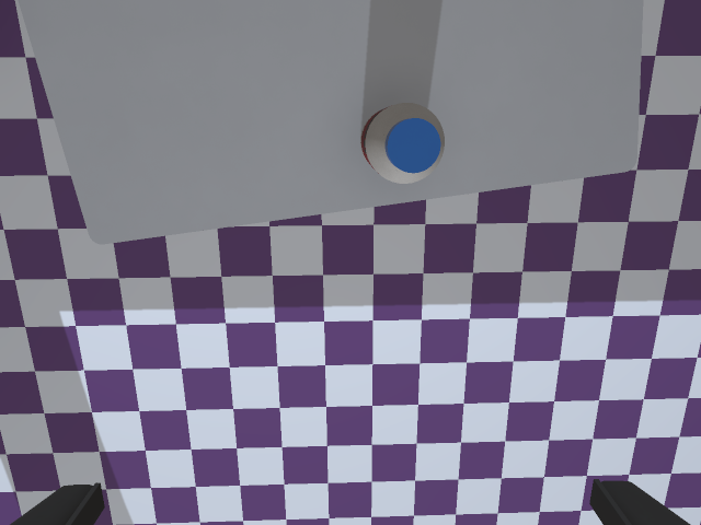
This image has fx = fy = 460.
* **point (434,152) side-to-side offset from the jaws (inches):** 1.9 to the right
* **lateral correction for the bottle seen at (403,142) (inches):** 1.2 to the right
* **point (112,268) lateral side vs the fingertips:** left
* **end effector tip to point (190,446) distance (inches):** 15.9
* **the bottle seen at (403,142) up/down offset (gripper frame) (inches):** 2.2 up
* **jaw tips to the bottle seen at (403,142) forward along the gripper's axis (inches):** 7.8
